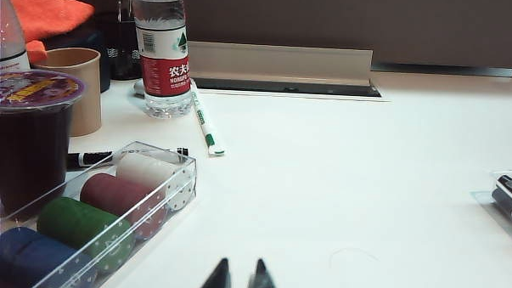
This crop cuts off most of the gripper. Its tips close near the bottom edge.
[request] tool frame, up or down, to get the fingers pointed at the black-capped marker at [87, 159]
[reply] Down.
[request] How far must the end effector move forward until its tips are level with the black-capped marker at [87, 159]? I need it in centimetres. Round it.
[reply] Roughly 27 cm.
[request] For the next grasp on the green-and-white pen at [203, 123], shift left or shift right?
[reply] Left.
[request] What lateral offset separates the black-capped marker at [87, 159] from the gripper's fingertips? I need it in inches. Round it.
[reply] Left by 8 in.
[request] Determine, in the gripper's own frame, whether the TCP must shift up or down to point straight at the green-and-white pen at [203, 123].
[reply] Down.
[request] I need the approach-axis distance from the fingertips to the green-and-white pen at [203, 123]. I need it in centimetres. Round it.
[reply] Roughly 38 cm.
